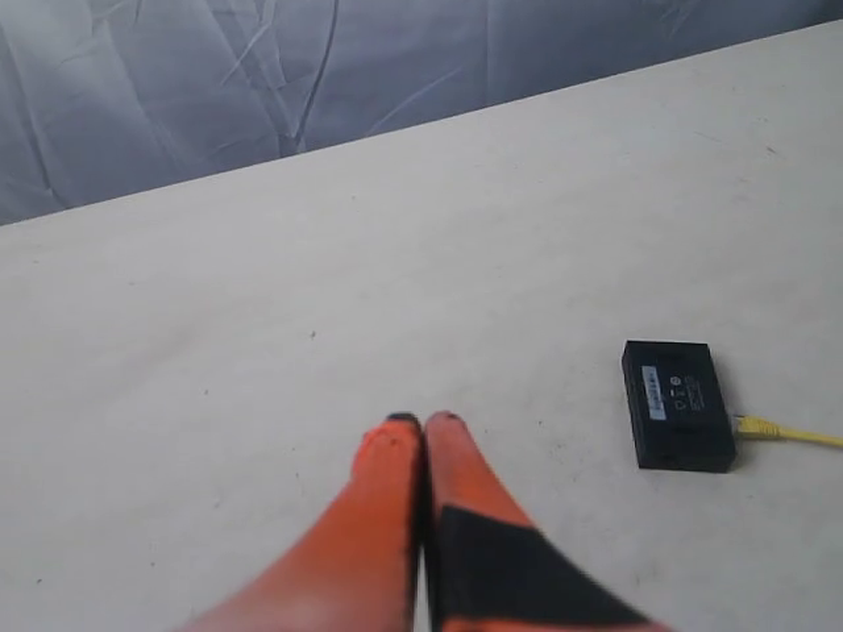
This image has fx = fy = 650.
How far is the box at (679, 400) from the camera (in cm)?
42.3
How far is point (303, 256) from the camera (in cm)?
54.9
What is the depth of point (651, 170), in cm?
60.4
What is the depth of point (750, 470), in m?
0.400
